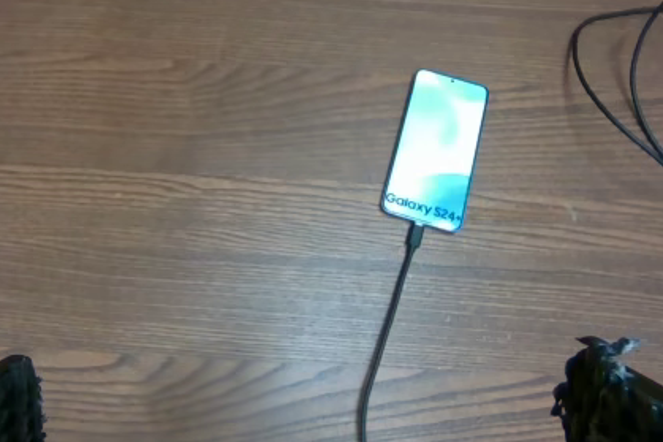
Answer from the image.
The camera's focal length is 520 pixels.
Measured at the fingertips, my distance to the phone at column 424, row 195 is 40.1 cm.
